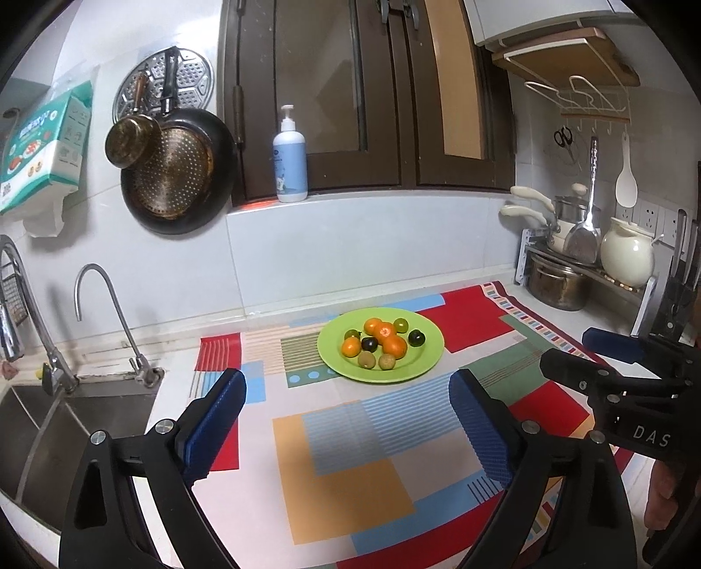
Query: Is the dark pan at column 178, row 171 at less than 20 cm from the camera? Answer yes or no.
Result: No
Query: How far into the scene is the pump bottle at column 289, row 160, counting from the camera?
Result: 42.0 cm
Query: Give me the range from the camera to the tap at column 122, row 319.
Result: 34.2 cm
